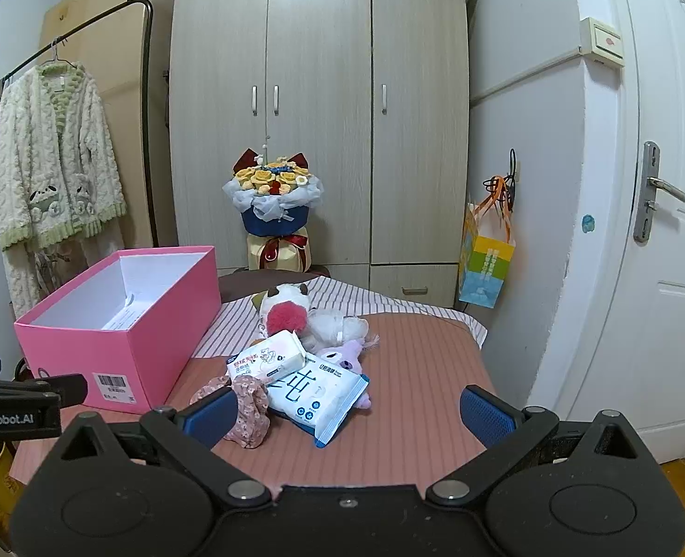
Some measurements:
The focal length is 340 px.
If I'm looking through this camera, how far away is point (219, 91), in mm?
1002
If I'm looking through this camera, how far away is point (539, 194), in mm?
703
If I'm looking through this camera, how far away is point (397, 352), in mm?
460
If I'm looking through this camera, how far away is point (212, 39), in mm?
927
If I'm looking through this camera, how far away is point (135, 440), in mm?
73
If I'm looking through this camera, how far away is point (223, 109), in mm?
1028
